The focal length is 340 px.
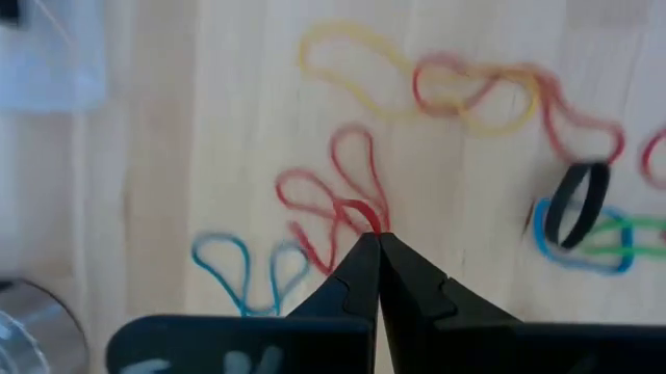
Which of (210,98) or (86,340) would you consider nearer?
(210,98)

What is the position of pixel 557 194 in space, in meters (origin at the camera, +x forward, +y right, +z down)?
(0.213, 0.141, 0.002)

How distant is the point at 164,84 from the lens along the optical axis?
236 millimetres

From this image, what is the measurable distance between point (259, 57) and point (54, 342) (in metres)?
0.262

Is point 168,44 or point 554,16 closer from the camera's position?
point 554,16

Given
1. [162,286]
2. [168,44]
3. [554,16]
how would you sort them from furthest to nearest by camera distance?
[162,286] > [168,44] > [554,16]

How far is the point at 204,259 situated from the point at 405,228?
0.490ft

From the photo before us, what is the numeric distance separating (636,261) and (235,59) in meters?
0.298

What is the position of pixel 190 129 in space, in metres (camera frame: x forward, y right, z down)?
(0.238, -0.103, -0.044)

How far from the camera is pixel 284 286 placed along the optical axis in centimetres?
24.7

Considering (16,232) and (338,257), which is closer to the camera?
(338,257)

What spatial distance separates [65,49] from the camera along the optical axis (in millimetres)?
239

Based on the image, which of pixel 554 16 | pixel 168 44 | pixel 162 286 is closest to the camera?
pixel 554 16

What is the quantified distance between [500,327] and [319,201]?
0.659 feet

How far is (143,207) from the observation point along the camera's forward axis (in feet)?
0.822

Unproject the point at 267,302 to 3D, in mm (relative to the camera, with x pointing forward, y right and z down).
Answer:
(250, -51, 83)

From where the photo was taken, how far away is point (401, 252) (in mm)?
89

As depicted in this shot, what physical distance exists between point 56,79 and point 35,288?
0.165 meters

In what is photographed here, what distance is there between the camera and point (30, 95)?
24.7cm

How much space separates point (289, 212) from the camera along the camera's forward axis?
0.785 ft

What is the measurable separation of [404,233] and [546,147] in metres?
0.107

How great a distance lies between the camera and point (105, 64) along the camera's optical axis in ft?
0.777

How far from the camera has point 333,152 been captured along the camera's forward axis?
230 millimetres
